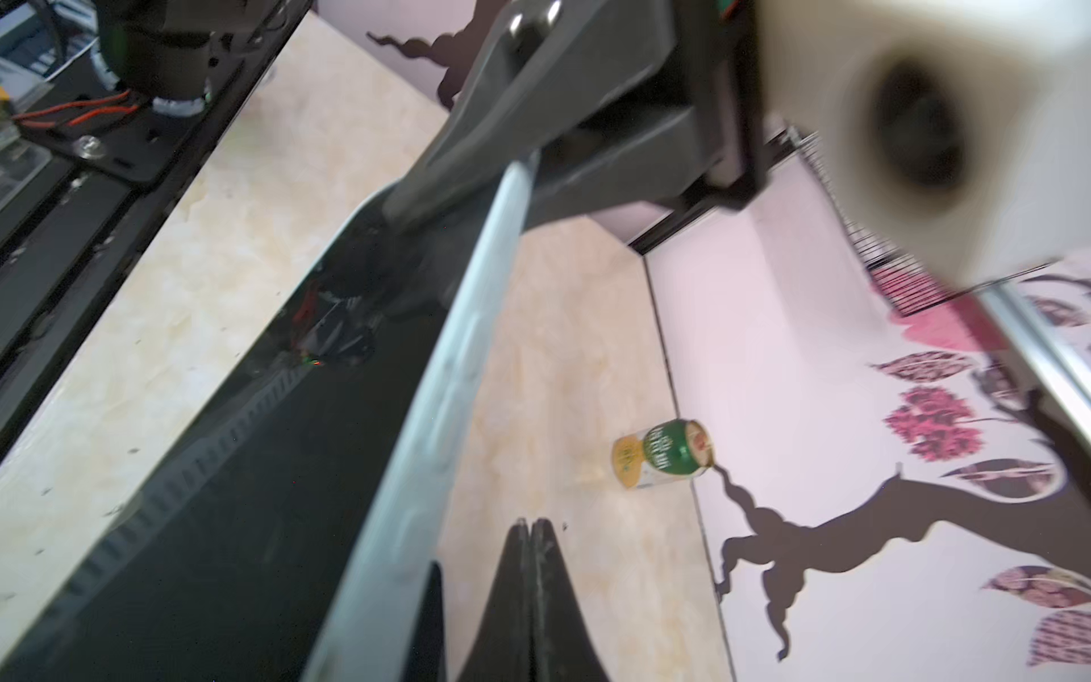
At its longest, the green can measures roughly one hundred twenty-two millimetres.
In camera coordinates, the green can has a depth of four hundred fifty-one millimetres.
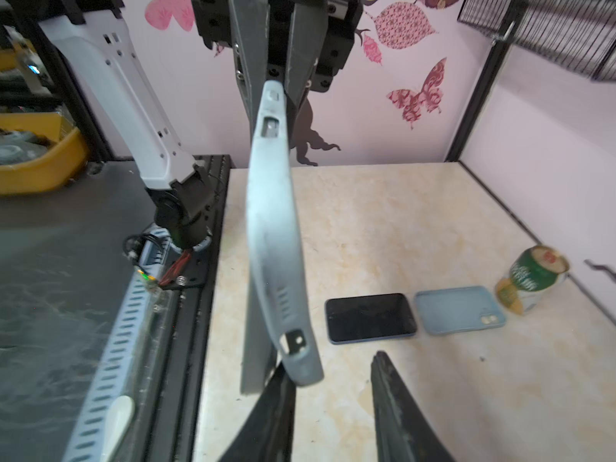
At its longest, the phone measures roughly one hundred forty-five millimetres.
In camera coordinates, the phone has a depth of four hundred twenty-seven millimetres.
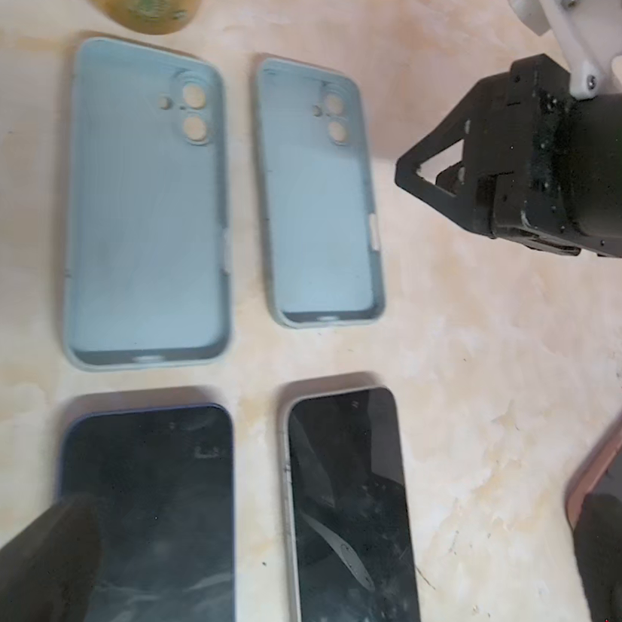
At its longest, the phone case at x=148, y=230 measures roughly one hundred fifty millimetres.
In camera coordinates, the phone case at x=148, y=230 has a depth of two hundred forty-three millimetres.
